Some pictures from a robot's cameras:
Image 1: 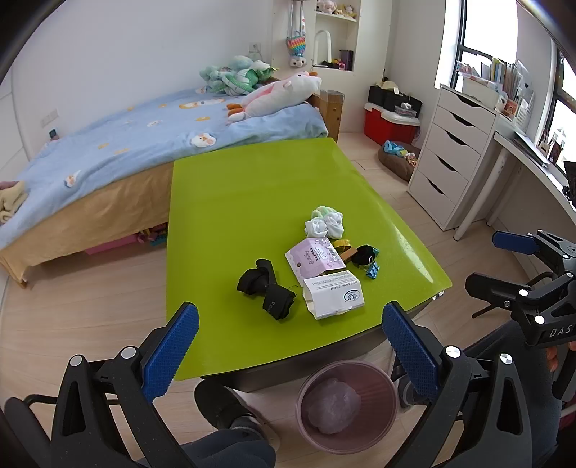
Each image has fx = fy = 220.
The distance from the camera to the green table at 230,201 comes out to 43.6 cm.
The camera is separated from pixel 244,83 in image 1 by 100.8 cm.
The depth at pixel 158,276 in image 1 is 74.0 cm.
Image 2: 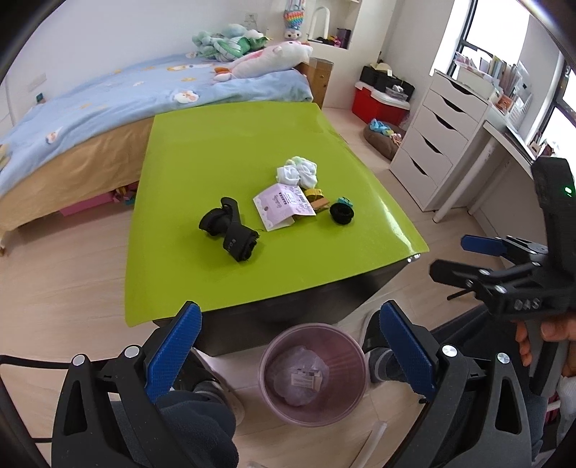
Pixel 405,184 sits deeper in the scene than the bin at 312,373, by 58.5 cm.
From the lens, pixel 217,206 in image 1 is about 42.6 cm away.
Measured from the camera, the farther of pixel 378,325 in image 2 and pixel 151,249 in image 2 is pixel 378,325 in image 2.
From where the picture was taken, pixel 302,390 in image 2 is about 47.2 cm away.
